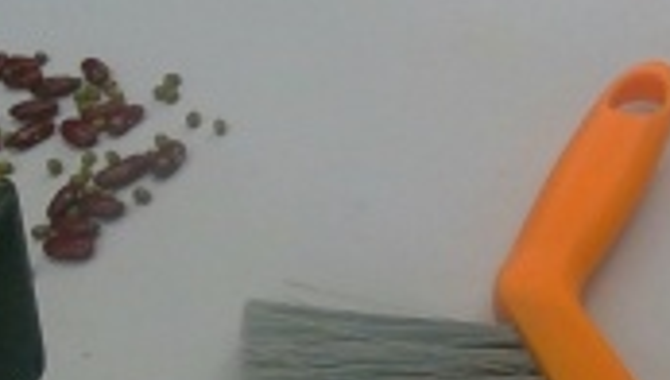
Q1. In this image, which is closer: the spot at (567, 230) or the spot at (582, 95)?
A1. the spot at (567, 230)

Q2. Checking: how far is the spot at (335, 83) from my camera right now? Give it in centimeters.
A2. 29.3 centimetres

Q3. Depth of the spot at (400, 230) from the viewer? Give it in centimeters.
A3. 22.9 centimetres

